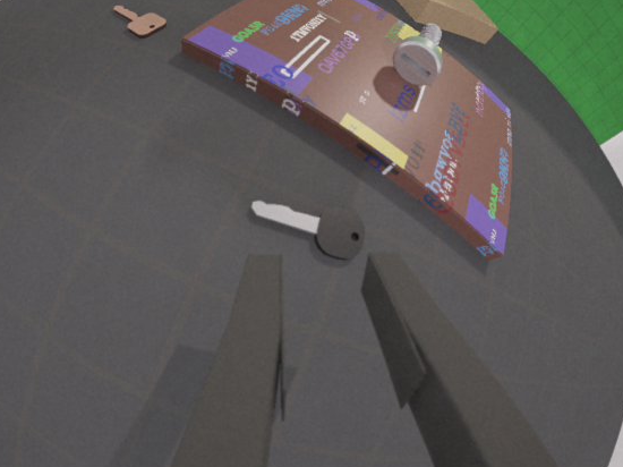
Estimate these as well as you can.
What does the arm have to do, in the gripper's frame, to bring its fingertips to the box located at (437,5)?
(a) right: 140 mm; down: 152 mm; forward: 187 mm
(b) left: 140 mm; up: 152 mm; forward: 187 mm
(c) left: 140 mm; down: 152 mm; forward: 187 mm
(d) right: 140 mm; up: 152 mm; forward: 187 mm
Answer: d
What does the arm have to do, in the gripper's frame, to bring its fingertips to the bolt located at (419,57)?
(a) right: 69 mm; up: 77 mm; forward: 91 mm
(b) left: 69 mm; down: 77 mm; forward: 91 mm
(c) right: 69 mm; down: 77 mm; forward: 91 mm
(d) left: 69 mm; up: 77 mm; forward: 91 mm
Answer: a
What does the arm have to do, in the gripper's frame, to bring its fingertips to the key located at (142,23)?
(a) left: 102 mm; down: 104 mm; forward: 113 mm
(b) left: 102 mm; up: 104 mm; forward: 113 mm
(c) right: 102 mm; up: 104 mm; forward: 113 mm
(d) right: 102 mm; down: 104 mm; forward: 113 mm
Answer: b
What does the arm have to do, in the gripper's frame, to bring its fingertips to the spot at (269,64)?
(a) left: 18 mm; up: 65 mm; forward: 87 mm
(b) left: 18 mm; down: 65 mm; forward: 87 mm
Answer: a
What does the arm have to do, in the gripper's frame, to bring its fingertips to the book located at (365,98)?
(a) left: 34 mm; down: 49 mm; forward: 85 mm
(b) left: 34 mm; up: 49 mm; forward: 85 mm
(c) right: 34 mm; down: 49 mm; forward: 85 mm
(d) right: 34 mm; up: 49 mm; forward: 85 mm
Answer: d
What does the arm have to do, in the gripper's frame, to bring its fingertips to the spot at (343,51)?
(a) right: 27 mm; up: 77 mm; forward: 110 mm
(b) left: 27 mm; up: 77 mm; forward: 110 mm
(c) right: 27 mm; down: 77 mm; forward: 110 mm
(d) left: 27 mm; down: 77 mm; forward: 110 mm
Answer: a
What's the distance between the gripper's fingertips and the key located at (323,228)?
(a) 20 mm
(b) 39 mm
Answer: b
